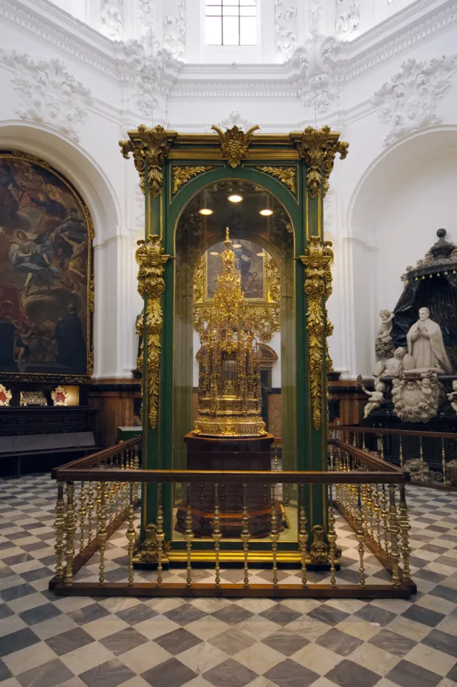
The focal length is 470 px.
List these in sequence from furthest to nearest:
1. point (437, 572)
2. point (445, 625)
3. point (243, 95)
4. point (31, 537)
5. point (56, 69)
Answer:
1. point (243, 95)
2. point (56, 69)
3. point (31, 537)
4. point (437, 572)
5. point (445, 625)

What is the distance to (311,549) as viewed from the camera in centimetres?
446

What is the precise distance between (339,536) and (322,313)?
2.61 metres

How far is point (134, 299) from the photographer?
450 inches

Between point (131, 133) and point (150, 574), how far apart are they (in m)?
4.21

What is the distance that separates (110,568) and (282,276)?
358 cm

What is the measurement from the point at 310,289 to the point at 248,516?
2368mm

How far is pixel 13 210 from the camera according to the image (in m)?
10.2

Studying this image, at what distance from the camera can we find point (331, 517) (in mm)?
4012

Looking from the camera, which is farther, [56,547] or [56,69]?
[56,69]

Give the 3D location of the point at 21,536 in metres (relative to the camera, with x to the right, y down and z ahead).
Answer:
(-2.40, 2.24, 5.50)

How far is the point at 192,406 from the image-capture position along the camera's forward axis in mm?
5625

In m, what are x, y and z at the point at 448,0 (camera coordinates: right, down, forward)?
(4.41, -6.90, 9.51)

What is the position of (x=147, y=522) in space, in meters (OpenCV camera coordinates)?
(-0.76, 1.70, 4.49)

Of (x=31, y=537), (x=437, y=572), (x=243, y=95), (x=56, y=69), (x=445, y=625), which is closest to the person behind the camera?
(x=445, y=625)

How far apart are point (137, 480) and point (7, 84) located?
359 inches

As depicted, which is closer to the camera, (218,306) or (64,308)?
(218,306)

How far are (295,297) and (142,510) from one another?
257 cm

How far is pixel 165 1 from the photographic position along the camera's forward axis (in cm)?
1230

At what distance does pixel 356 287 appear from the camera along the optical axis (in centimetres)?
1137

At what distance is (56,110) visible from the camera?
10.2m

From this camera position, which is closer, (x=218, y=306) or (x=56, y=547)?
(x=56, y=547)

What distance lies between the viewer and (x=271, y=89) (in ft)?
39.5
